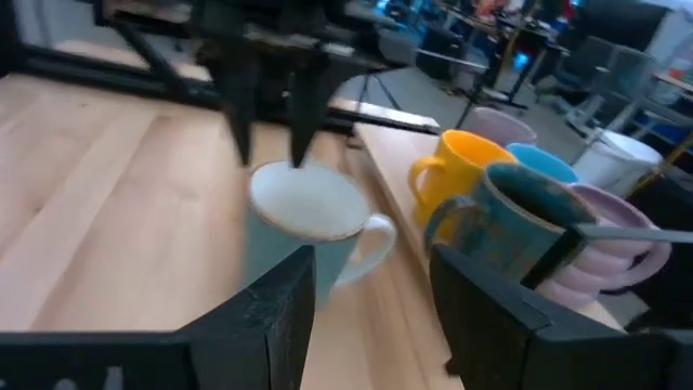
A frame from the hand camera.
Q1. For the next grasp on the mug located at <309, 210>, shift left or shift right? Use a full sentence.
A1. Relative to my fingers, the mug located at <309, 210> is on my left.

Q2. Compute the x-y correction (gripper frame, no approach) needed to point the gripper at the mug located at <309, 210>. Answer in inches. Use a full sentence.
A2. The alignment correction needed for the mug located at <309, 210> in the end effector's frame is 1.4 inches to the left and 1.7 inches down.

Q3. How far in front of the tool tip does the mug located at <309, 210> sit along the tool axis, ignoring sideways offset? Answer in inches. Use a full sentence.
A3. The approach-axis offset between the TCP and the mug located at <309, 210> is 5.5 inches.

